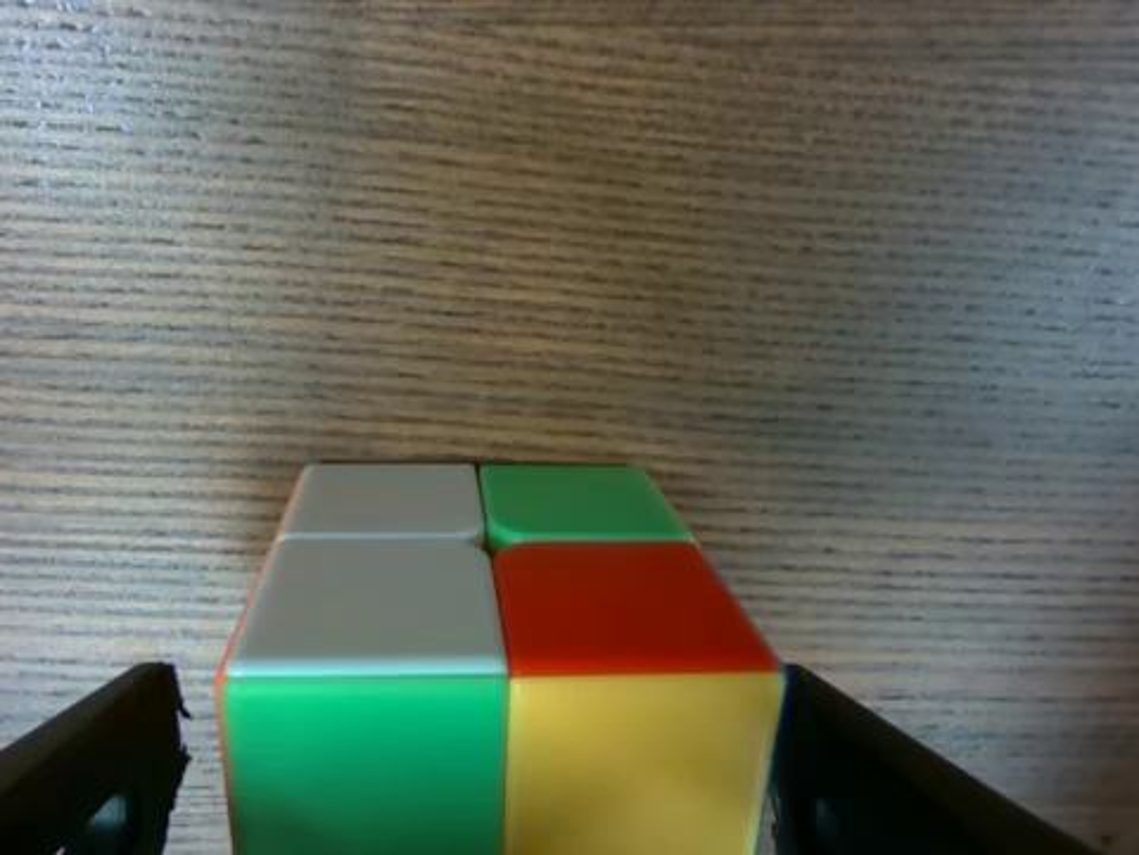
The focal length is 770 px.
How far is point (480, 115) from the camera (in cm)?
9.8
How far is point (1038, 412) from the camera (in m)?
0.12
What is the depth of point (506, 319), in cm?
10.7
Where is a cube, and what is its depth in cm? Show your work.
Location: (551, 502)
Edge pixels: (486, 508), (666, 499)
Size in the image = √((666 - 486)² + (508 - 499)²) = 180 px
Real size ≈ 2.4 cm
Distance = focal length · real size / size in the image = 770 · 2.4 / 180 = 10.3 cm
